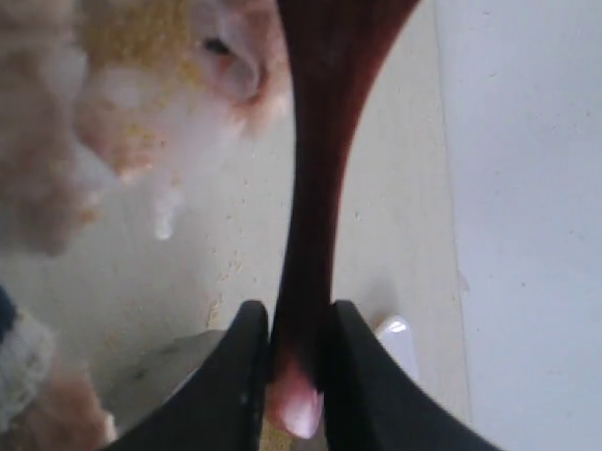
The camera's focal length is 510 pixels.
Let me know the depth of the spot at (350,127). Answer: about 98 millimetres
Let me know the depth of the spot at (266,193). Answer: about 316 millimetres
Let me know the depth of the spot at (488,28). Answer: about 423 millimetres
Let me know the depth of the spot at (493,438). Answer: about 623 millimetres
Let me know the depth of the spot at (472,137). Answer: about 473 millimetres
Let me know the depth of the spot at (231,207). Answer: about 296 millimetres
